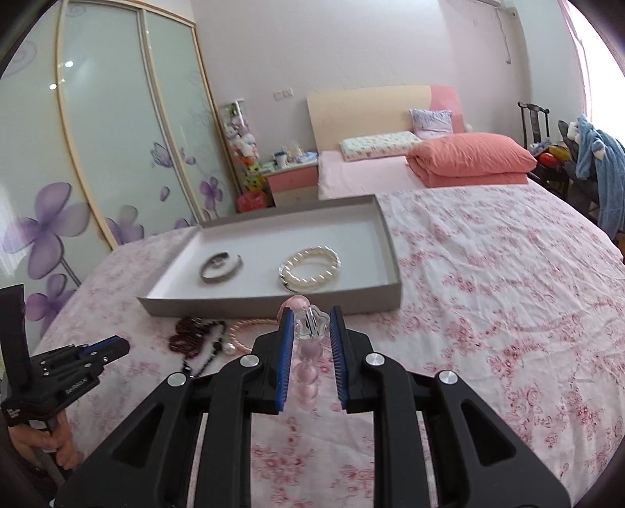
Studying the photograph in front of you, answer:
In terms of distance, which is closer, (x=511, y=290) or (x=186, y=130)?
(x=511, y=290)

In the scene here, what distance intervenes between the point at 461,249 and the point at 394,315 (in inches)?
5.26

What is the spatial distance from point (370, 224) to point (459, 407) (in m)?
0.309

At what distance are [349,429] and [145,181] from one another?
59.10 inches

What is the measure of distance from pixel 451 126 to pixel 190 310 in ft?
7.884

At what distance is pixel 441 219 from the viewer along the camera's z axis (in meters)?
0.321

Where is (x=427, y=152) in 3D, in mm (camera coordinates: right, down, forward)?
(579, -513, 1040)

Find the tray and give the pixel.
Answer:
(274, 304)

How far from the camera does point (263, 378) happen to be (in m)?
0.072

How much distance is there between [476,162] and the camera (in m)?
0.908

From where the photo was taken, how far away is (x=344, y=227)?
0.351 metres

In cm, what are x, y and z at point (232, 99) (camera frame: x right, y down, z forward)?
(-76.0, -147.4, 186.8)

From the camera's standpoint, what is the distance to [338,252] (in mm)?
305

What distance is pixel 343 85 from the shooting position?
1776 millimetres

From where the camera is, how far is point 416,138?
1.664 metres

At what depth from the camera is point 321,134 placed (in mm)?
1985

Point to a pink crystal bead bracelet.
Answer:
[306,363]

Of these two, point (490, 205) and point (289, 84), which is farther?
point (289, 84)

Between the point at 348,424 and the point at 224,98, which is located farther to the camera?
the point at 224,98
